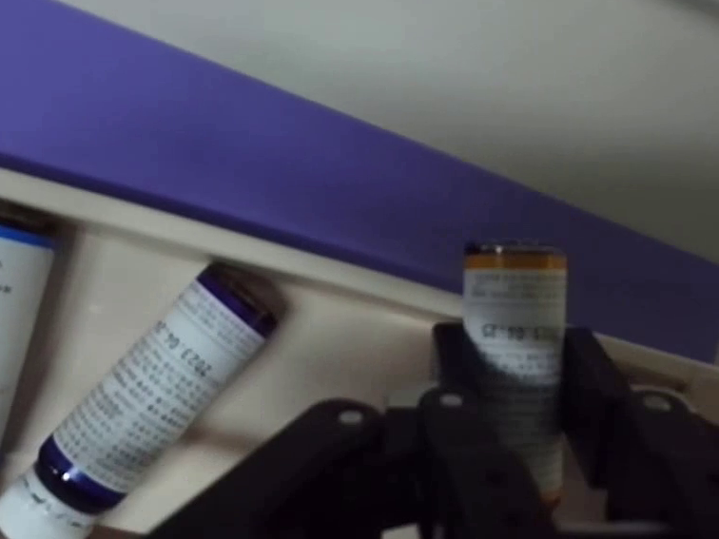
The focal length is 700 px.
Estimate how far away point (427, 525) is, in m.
0.123
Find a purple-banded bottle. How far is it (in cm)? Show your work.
Pixel: (177, 368)
Opposite edges: (102, 379), (172, 443)
Span in pixels = √((172 - 102)² + (443 - 379)²) = 95 px
True span ≈ 2.3 cm
Depth = focal length × true span / span in pixels = 700 × 2.3 / 95 = 16.9 cm
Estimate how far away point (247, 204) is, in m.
0.194
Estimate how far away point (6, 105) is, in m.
0.182
